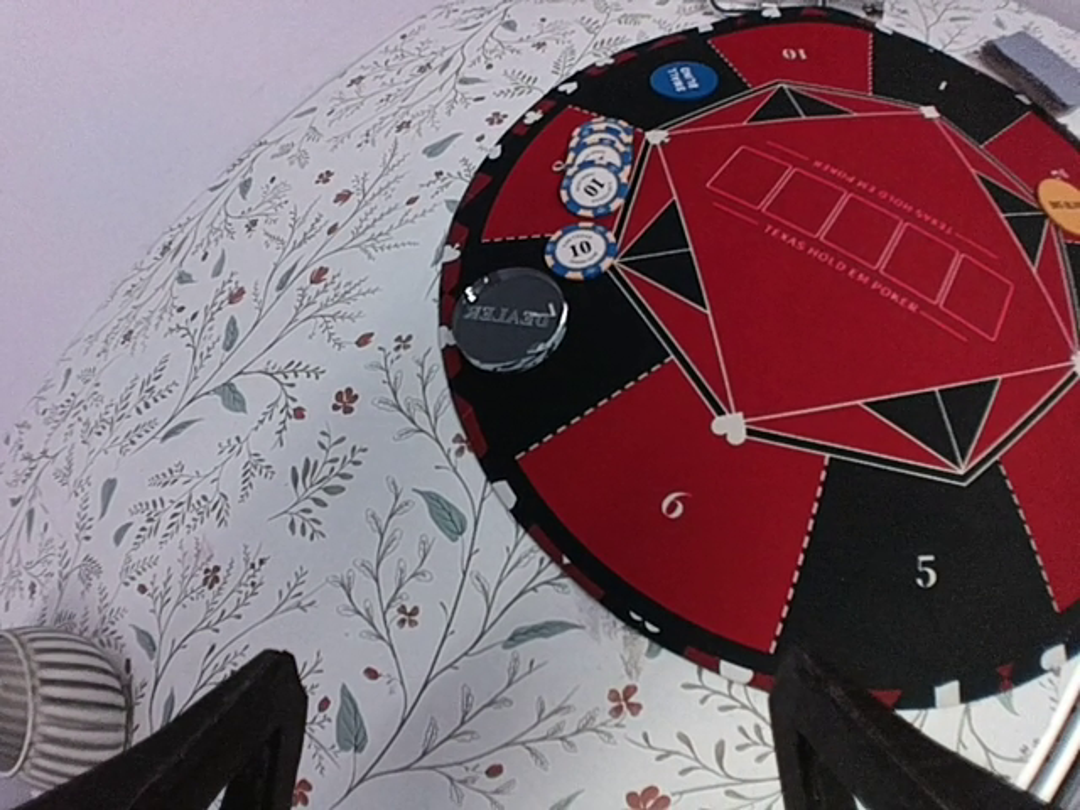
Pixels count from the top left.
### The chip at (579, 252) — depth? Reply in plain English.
The chip at (579, 252) sits about 30.6 cm away.

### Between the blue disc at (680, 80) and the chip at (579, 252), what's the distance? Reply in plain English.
roughly 17.6 cm

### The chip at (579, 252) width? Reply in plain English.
Somewhere near 3.9 cm.

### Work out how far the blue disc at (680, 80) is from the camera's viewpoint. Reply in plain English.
The depth is 36.0 cm.

